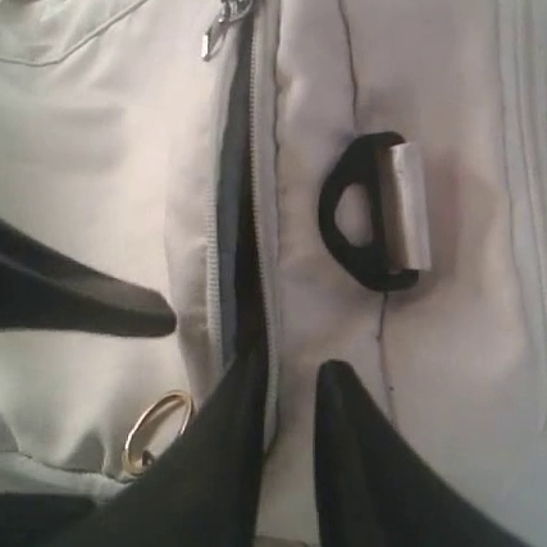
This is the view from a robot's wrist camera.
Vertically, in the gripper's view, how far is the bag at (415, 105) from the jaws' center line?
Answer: 42 mm up
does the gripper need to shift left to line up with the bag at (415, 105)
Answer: no
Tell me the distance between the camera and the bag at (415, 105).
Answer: roughly 201 mm
